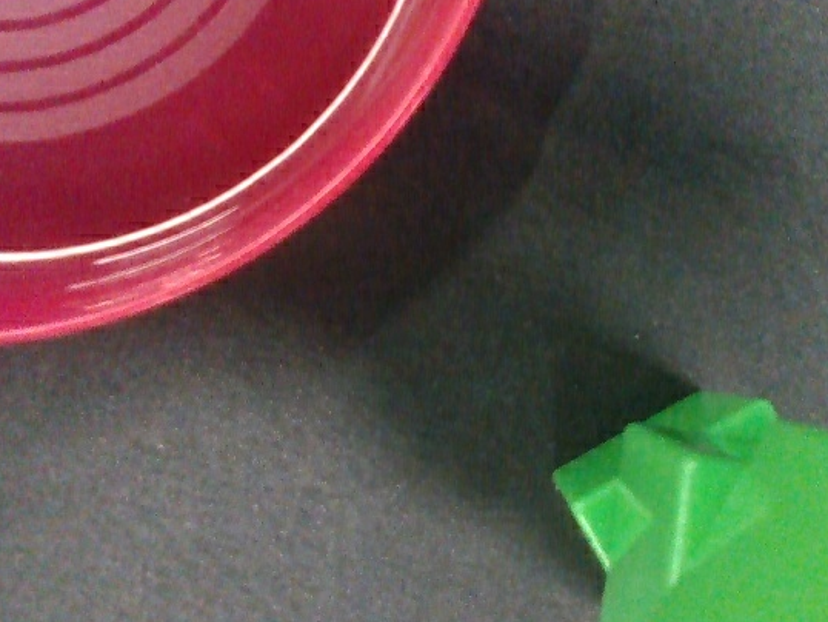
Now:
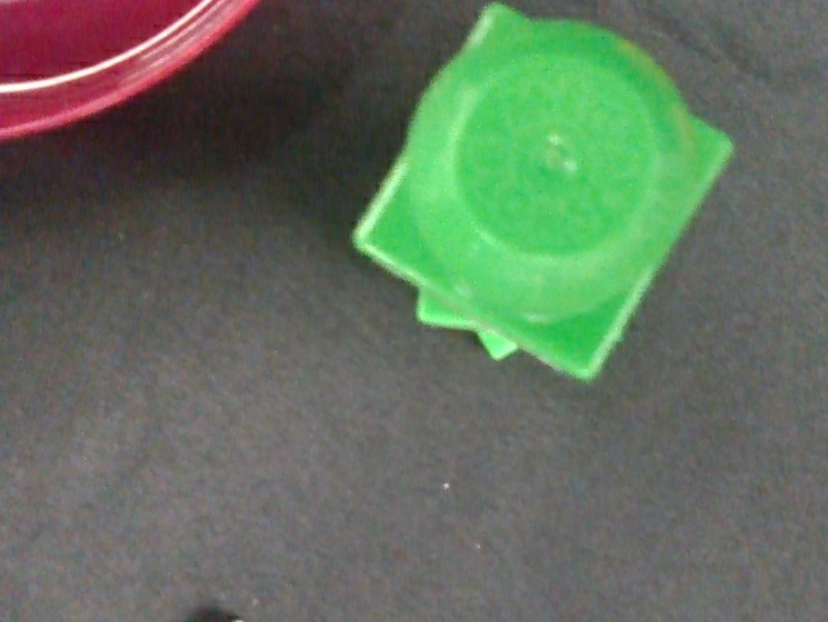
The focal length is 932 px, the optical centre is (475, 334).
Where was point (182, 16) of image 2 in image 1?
[247, 176]
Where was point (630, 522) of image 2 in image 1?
out of view
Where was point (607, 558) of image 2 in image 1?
out of view
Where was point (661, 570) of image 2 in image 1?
out of view
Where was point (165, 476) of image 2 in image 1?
out of view
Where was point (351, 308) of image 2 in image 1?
[451, 543]
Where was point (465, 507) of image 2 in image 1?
out of view
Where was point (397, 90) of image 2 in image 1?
[520, 270]
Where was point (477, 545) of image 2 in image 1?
out of view
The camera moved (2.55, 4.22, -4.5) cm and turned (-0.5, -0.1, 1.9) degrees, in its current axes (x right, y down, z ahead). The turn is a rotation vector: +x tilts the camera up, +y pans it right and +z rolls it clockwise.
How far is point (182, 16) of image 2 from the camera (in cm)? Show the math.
In image 1: (247, 176)
Lens distortion: small
Without the rotation = (247, 176) rotated by (0.5, 0.1, -1.9) degrees = (243, 175)
Disparity in y = 175 - 16 = 159 px
Pixels from centre = 175 - 334 = -159 px
Depth = (focal length * move down - pixels from centre * move ahead) / disparity = (932 * 4.22 - (-159) * (-4.5)) / 159 = (3933.04 - 715.5) / 159 = 3217.54 / 159 = 20.2 cm
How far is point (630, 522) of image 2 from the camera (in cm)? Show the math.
In image 1: out of view, so can't triangulate
Depth: about 21.3 cm
